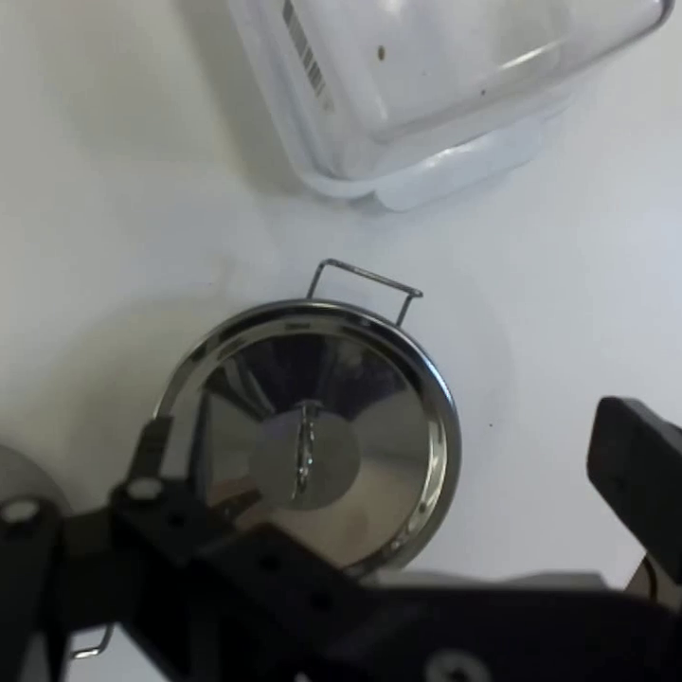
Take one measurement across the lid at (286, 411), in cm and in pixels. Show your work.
True size ≈ 9.3 cm
Opposite edges: (179, 367), (454, 481)
Apparent size = √((454 - 179)² + (481 - 367)²) = 298 px
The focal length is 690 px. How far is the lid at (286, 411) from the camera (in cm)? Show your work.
Distance from the camera = focal length × true size / apparent size = 690 × 9.3 / 298 = 21.5 cm
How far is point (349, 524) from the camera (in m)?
0.217
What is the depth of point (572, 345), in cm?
25.4
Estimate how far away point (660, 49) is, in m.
0.239
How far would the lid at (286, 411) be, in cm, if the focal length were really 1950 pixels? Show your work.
Distance from the camera = focal length × true size / apparent size = 1950 × 9.3 / 298 = 60.9 cm
